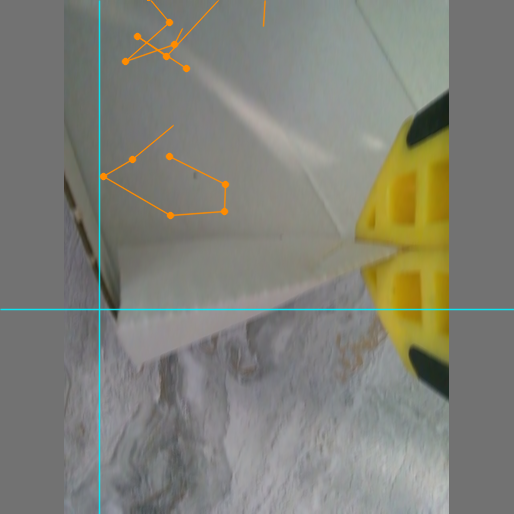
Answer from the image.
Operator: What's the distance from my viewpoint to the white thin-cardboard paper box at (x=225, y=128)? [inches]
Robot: 5.9
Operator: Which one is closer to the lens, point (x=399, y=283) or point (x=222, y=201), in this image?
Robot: point (x=399, y=283)
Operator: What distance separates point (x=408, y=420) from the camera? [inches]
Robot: 6.5
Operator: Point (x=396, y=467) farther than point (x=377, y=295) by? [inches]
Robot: 3.7
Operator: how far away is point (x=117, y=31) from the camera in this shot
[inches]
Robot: 6.0
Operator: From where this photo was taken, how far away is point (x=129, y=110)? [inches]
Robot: 5.6
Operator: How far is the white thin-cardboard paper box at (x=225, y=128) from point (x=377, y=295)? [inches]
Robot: 4.3
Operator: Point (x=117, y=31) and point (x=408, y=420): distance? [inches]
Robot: 9.8
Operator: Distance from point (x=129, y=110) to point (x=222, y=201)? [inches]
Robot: 2.4
